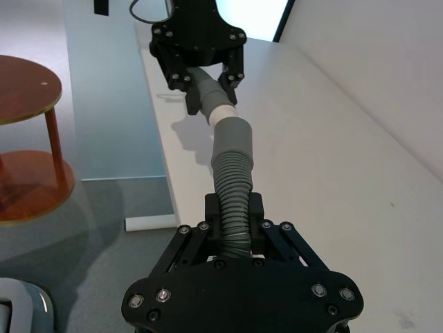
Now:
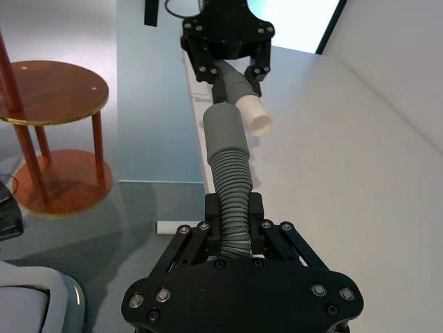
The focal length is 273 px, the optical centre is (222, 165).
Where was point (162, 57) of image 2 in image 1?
[117, 48]
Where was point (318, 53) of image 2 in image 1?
[275, 40]
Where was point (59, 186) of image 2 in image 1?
[14, 190]
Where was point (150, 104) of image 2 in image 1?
[108, 98]
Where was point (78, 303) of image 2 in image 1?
[46, 311]
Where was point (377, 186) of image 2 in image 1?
[334, 167]
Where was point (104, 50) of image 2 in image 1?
[54, 42]
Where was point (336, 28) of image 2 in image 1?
[290, 16]
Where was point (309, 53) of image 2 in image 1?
[267, 41]
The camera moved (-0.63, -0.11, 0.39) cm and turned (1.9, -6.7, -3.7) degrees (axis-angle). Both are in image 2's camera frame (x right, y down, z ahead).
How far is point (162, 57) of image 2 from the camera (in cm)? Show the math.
In image 1: (117, 48)
Lens distortion: small
Corrected for the turn = (117, 48) rotated by (-1.9, 6.7, 3.7) degrees = (160, 57)
Shift in x = 160 - 162 = -2 px, too small to triangulate
Depth by eye ~ 89.1 cm
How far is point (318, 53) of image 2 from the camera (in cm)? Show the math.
In image 1: (275, 40)
Lens distortion: small
Corrected for the turn = (275, 40) rotated by (-1.9, 6.7, 3.7) degrees = (316, 52)
Shift in x = 316 - 318 = -2 px, too small to triangulate
Depth by eye ~ 92.5 cm
